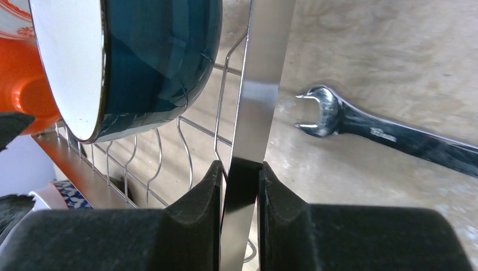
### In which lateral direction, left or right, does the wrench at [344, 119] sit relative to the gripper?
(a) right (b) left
a

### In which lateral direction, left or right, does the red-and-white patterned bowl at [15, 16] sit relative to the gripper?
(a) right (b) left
b

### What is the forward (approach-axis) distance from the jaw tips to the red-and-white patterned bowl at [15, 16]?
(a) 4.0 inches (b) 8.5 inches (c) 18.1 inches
a

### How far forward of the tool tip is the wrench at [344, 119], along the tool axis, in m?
0.018 metres

